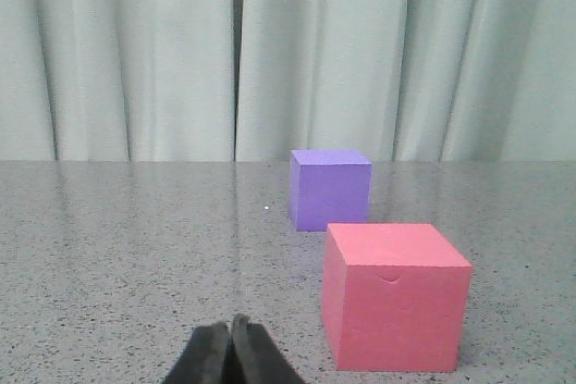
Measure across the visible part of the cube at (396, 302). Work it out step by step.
Physical size ≈ 8.2 cm
Edge pixels: (395, 370), (398, 223)
Size in the image = √((398 - 395)² + (370 - 223)²) = 147 px
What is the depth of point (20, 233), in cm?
46.9
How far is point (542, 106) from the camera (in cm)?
70.6
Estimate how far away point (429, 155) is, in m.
0.721
